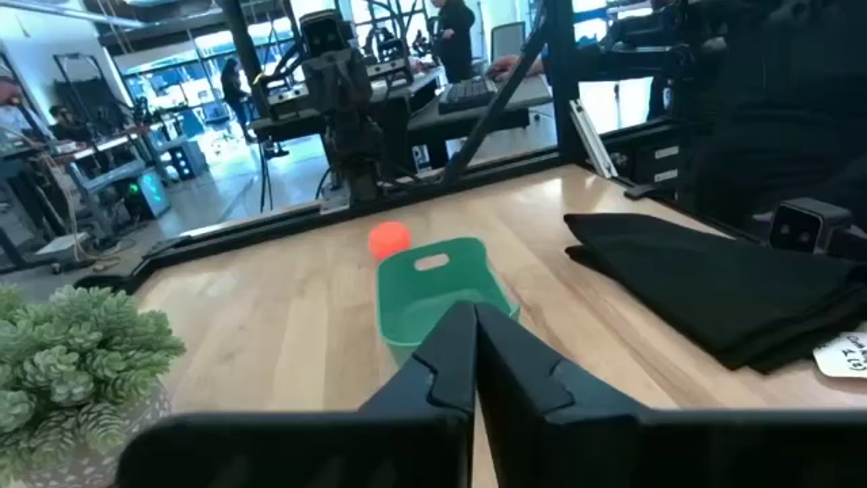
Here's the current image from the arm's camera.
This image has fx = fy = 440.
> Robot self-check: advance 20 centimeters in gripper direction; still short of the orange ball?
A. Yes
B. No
A
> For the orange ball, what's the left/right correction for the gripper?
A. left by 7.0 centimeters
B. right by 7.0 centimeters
A
